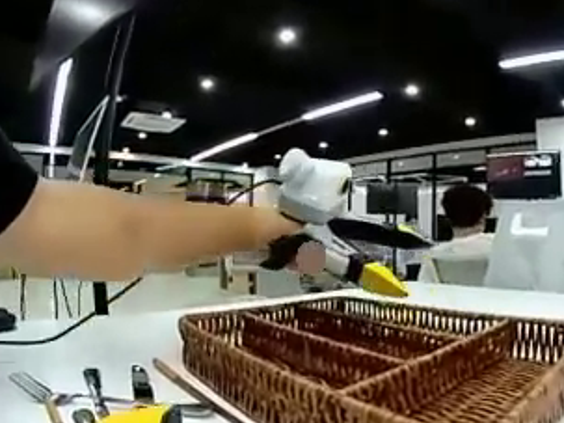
> Check whether the point at column 483, row 38 lies at a greater depth than the point at column 429, row 405.
Yes
> The point at column 317, row 23 is further than the point at column 520, row 345 by how much? Tell me briefly.
268.0 centimeters more distance.
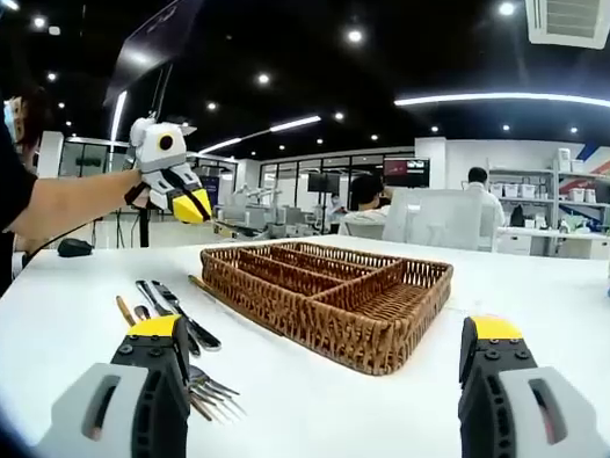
> Check whether the point at column 303, row 379 lies at a greater depth than the point at column 390, row 262.
No
> The point at column 407, row 224 is further than the point at column 201, row 210 by how much? Tell me briefly.
73.7 centimeters more distance.
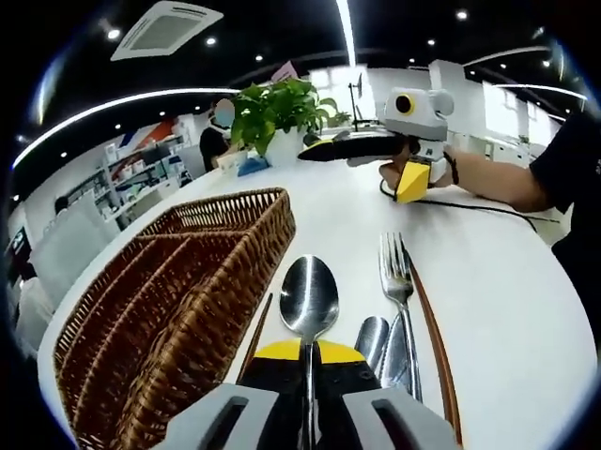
> Check whether the point at column 308, row 410 lies at a greater depth than the point at column 285, row 288.
No
> The point at column 279, row 294 is further than the point at column 312, row 312 by how much? Tell me briefly.
3.1 centimeters more distance.
